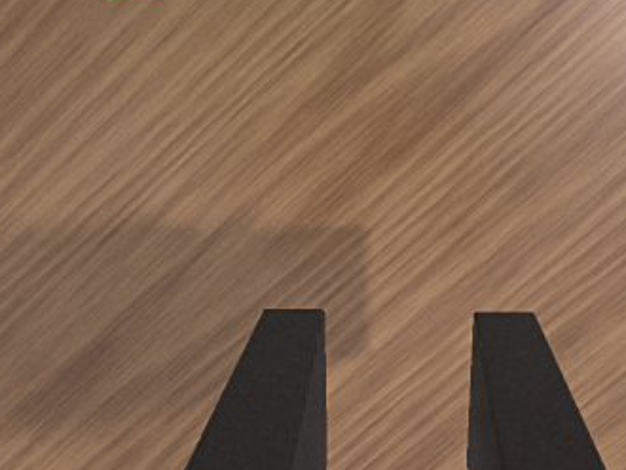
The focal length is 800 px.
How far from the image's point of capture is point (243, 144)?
0.433ft

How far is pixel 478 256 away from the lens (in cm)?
13.6

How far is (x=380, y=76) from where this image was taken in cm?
12.6

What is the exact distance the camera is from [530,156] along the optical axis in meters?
0.13

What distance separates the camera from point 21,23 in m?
0.13

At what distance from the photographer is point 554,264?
0.14 m

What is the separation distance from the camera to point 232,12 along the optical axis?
12.5 cm

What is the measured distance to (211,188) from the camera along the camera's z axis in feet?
0.44
